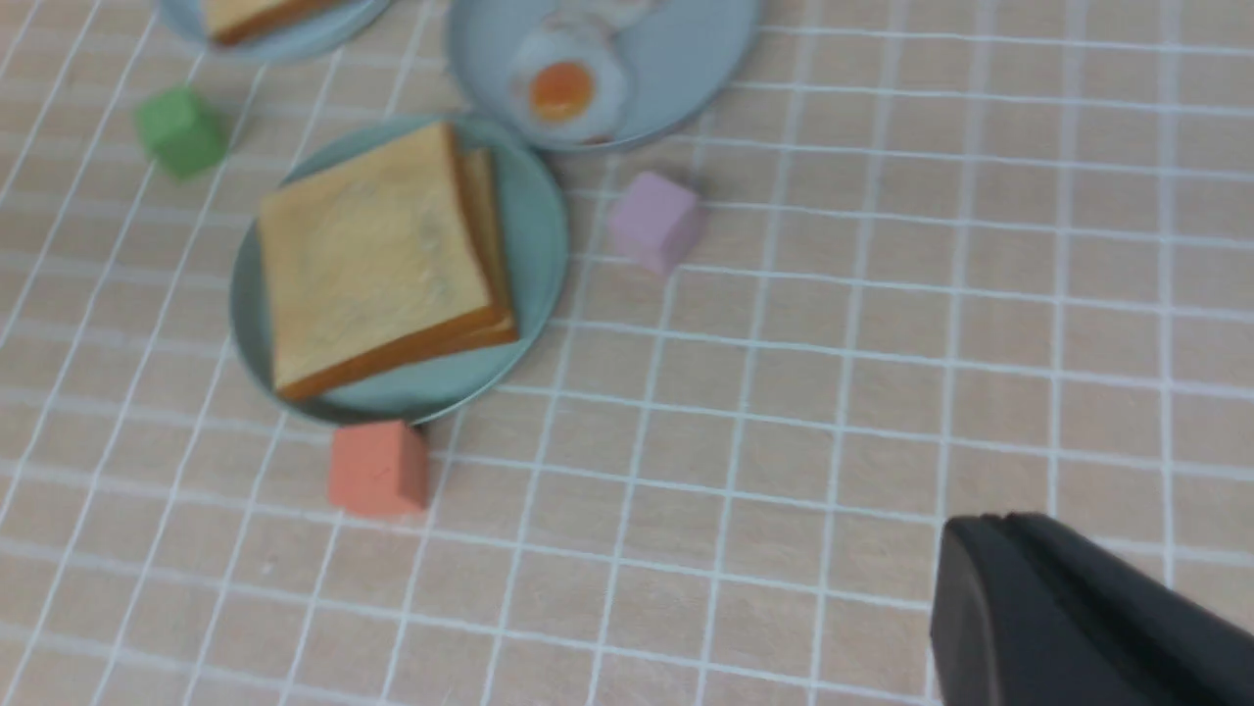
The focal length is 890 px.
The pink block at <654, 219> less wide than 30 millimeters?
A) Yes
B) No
B)
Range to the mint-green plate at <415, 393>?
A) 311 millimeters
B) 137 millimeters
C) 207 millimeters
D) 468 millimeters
D)
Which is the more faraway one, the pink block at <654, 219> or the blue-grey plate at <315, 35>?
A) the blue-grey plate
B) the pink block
A)
